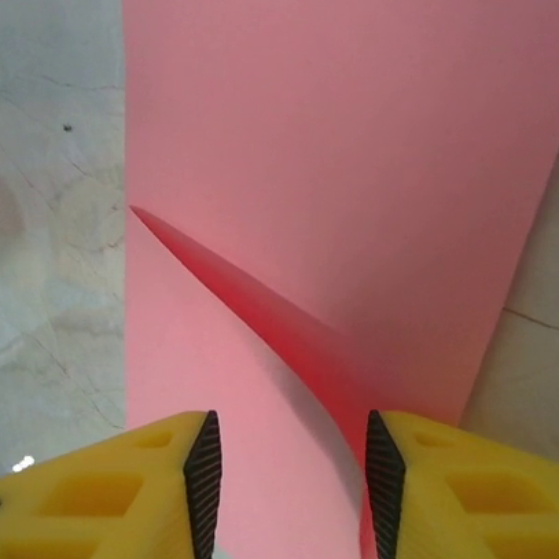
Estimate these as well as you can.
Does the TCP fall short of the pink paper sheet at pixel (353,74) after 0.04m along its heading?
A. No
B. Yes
A. No
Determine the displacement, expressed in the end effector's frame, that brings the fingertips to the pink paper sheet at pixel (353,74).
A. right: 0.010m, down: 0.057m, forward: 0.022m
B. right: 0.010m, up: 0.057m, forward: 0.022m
B. right: 0.010m, up: 0.057m, forward: 0.022m
